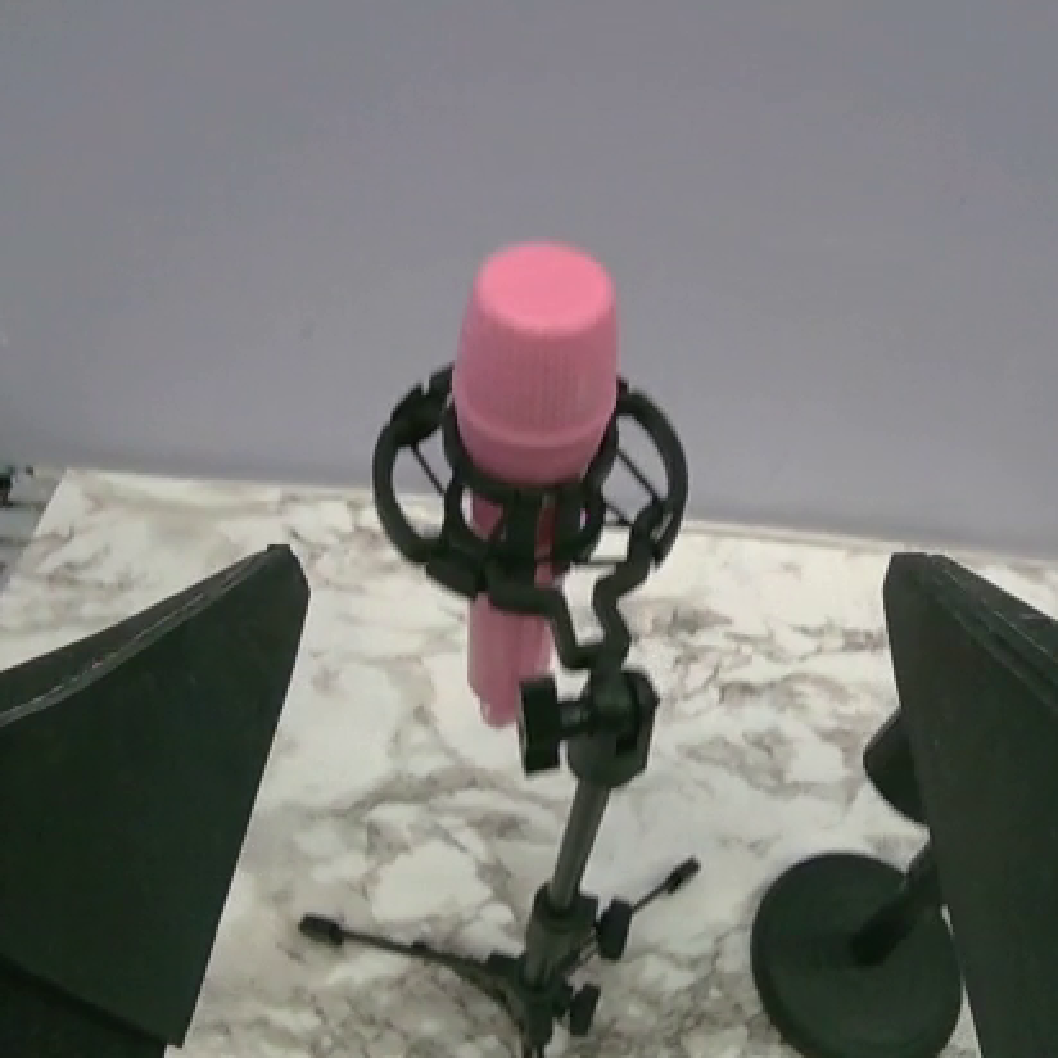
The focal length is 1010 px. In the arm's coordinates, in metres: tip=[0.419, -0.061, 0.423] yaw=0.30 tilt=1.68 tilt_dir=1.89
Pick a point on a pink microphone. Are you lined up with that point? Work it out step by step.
Pink microphone: pixel (530, 378)
Where the gripper would land, going straight down: below the image
Error right in the image ≈ -0.013 m
Error up in the image ≈ 0.103 m
Image right, in the arm's axes = (cos(yaw), sin(yaw)) = (cos(0.30), sin(0.30)) = (0.955, 0.296)
Image up, in the arm's axes = (-sin(yaw), cos(yaw)) = (-0.296, 0.955)
Move = error right × image right + error up × image up = -0.013 × (0.955, 0.296) + 0.103 × (-0.296, 0.955) = (-0.043, 0.095) m
Goal = tip + move = (0.419, -0.061) + (-0.043, 0.095) = (0.376, 0.034) m
Distance to move = √((-0.043)² + 0.095²) = 0.104 m
Lined up (within 0.02 m)? 0.104 ≥ 0.02, so no
